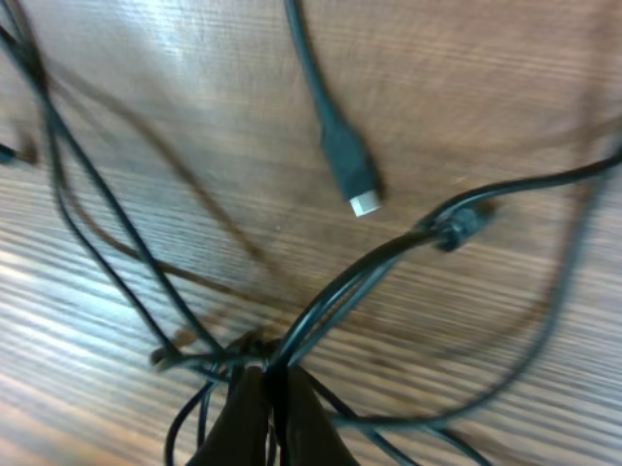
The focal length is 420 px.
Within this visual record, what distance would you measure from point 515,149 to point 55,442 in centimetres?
26.4

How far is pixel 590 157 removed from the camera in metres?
0.133

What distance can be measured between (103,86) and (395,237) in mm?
124

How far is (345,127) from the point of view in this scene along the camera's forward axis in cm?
14.2

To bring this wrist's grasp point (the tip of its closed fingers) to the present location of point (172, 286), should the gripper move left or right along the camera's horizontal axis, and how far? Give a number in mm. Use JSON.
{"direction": "left", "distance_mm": 51}

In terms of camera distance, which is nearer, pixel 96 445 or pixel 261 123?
pixel 261 123

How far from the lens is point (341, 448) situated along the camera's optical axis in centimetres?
6.0

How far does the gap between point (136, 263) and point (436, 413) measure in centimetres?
13.7

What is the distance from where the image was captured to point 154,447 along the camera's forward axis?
8.10 inches

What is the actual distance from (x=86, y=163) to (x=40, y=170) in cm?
2.4

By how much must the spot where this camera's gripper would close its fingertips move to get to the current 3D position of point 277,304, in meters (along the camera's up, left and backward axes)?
(0.006, 0.005, -0.074)

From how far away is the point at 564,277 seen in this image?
0.477 feet

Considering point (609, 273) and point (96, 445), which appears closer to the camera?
point (609, 273)

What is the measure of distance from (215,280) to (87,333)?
77mm

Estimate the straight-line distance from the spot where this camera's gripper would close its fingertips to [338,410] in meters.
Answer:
0.092

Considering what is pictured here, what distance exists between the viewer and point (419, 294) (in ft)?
0.512

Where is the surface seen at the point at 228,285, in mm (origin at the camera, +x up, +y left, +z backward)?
(-21, 34, -170)

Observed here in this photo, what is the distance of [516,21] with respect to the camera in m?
0.126

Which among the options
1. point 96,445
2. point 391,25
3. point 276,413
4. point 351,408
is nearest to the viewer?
point 276,413

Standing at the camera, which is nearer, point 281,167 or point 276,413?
point 276,413

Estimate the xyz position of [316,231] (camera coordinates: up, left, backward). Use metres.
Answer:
(0.001, -0.002, -0.156)

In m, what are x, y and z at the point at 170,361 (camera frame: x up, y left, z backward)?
(-0.059, 0.064, -0.186)

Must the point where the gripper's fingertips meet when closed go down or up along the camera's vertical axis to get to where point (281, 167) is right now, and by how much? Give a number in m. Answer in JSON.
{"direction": "up", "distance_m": 0.058}

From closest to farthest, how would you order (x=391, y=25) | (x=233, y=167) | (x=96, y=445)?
1. (x=391, y=25)
2. (x=233, y=167)
3. (x=96, y=445)

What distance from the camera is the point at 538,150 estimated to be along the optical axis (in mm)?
135

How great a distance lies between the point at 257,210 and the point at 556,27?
108 millimetres

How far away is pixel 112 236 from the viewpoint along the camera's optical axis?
17.3 centimetres
